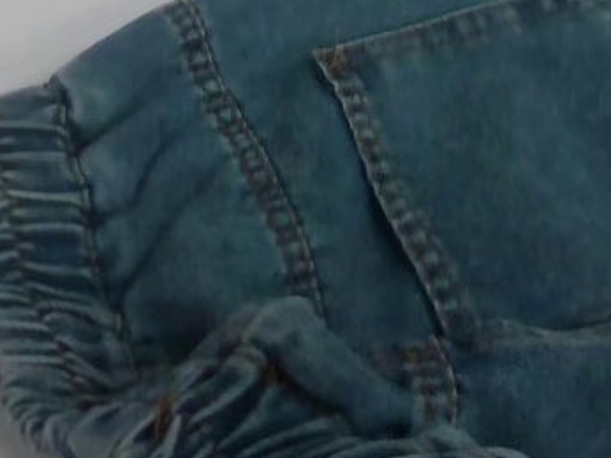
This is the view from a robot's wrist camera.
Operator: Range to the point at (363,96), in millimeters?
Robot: 354 mm
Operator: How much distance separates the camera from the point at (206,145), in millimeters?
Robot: 334 mm
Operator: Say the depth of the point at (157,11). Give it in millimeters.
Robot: 345 mm
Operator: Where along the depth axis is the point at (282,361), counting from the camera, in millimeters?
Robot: 289 mm
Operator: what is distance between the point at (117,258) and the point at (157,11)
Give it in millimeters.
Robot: 86 mm
